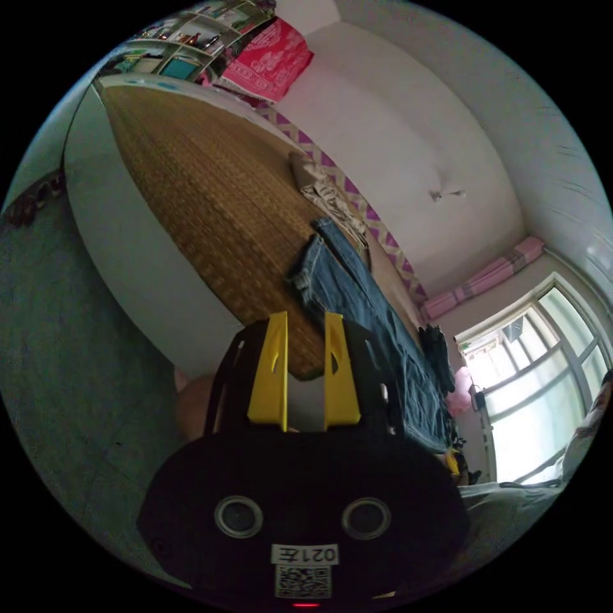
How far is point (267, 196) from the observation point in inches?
9.70

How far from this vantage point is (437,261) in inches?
72.84

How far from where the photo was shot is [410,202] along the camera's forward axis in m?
1.571

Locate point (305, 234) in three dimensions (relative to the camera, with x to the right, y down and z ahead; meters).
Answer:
(-0.005, -0.128, 0.282)

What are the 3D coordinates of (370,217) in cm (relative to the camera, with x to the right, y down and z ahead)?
(68.3, -105.6, 178.9)

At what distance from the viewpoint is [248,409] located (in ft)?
0.210

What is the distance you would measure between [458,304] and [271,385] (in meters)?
2.484

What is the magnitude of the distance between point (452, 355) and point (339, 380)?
2141 mm

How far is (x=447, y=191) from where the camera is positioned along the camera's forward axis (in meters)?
1.347

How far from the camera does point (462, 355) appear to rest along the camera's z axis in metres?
1.474

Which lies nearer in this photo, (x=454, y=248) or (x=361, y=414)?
(x=361, y=414)

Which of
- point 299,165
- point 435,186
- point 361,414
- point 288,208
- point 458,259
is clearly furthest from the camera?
point 458,259

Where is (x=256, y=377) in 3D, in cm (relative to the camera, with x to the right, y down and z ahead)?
(-2.3, 2.9, 7.7)

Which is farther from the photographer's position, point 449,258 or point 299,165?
point 449,258

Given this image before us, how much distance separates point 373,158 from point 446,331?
205.0 cm

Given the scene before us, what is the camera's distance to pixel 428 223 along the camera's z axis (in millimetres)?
1639

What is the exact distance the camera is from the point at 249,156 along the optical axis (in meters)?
0.284

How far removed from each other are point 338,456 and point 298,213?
1.132ft

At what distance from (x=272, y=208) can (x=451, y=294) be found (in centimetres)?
235.9

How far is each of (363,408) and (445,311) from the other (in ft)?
7.999

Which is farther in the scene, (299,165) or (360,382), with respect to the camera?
(299,165)

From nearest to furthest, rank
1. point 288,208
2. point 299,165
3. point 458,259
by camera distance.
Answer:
1. point 288,208
2. point 299,165
3. point 458,259

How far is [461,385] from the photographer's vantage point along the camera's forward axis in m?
1.023
